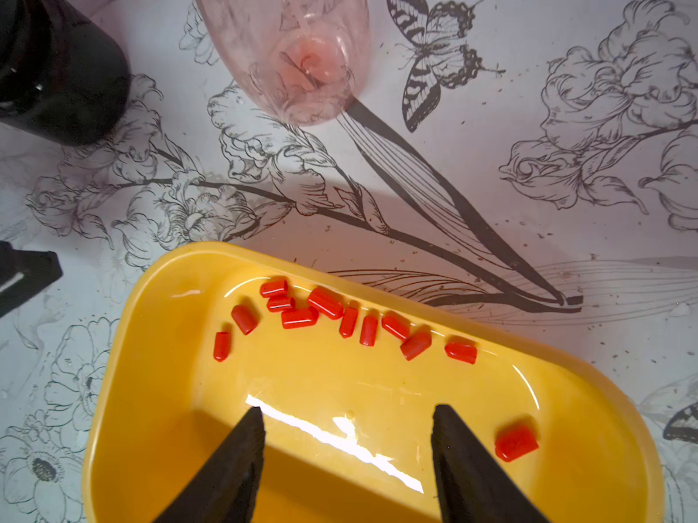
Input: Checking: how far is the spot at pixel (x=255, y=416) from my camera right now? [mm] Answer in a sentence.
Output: The spot at pixel (x=255, y=416) has a depth from the camera of 90mm.
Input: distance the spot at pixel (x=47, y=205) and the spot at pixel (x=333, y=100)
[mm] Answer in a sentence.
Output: Going straight from the spot at pixel (x=47, y=205) to the spot at pixel (x=333, y=100) covers 248mm.
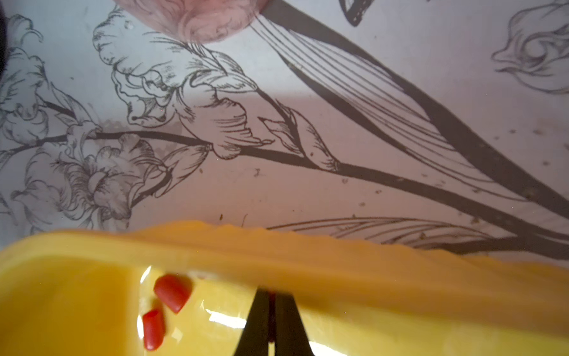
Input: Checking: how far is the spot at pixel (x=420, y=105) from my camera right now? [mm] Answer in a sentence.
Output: The spot at pixel (x=420, y=105) has a depth from the camera of 102mm.
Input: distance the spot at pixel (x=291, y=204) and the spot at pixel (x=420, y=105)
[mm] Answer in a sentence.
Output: Going straight from the spot at pixel (x=291, y=204) to the spot at pixel (x=420, y=105) covers 74mm.
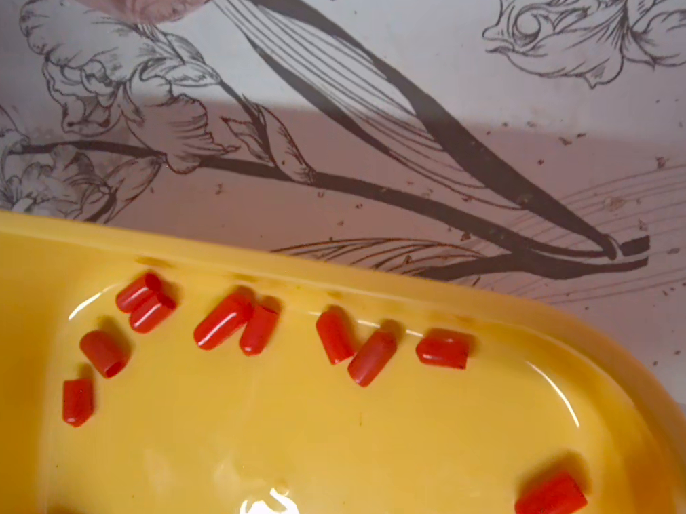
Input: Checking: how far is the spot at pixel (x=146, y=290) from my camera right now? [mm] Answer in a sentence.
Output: The spot at pixel (x=146, y=290) has a depth from the camera of 193mm.
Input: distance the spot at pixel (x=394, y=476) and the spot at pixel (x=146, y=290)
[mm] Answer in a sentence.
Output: Going straight from the spot at pixel (x=394, y=476) to the spot at pixel (x=146, y=290) covers 118mm.
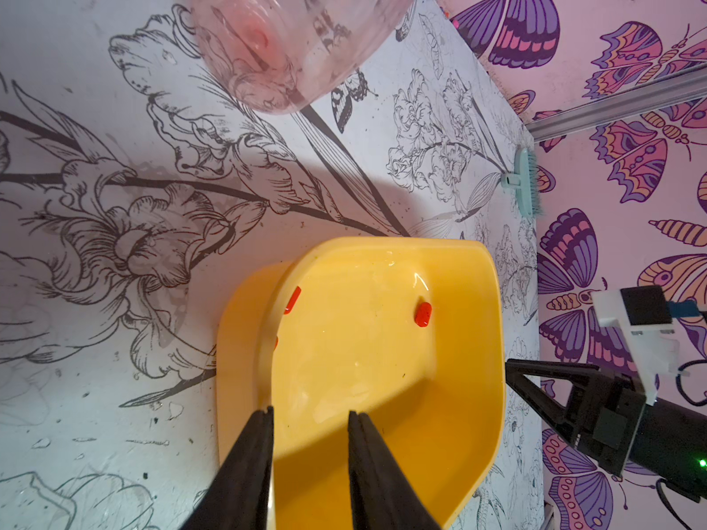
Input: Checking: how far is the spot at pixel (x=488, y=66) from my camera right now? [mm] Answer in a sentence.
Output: The spot at pixel (x=488, y=66) has a depth from the camera of 517mm.
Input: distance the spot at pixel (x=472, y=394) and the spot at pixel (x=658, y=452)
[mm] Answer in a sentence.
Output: Going straight from the spot at pixel (x=472, y=394) to the spot at pixel (x=658, y=452) covers 134mm.
